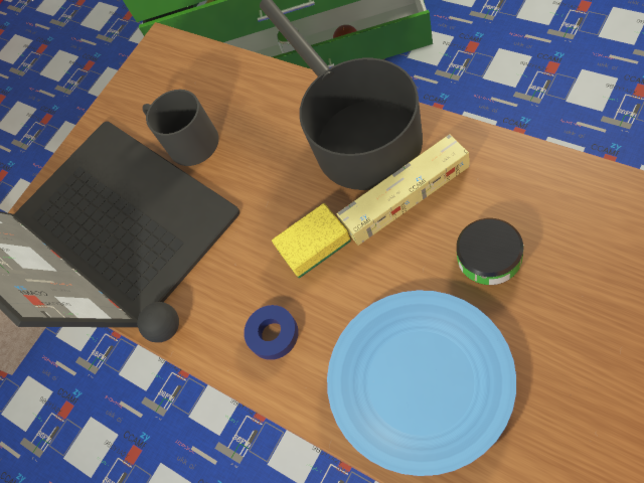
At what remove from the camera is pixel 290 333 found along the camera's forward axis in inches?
35.06

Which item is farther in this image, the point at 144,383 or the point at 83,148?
the point at 144,383

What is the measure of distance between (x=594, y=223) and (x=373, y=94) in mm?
380

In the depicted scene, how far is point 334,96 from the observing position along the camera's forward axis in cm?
102.7

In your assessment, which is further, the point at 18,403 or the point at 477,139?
the point at 18,403

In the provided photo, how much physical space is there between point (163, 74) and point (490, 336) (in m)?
0.735

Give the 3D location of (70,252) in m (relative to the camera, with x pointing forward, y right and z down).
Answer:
(1.042, -0.392, 0.017)

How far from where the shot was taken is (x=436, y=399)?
82.4 centimetres

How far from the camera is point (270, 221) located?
999mm

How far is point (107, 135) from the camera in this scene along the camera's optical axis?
113.7 cm

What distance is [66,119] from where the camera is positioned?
2.325 m

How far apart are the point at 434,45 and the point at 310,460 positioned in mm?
1301

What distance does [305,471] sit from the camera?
63.28 inches

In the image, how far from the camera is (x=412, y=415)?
2.698 ft

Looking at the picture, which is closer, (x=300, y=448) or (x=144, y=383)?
(x=300, y=448)

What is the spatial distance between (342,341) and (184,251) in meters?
0.289

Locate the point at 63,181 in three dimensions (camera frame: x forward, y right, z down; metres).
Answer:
(1.112, -0.429, -0.100)
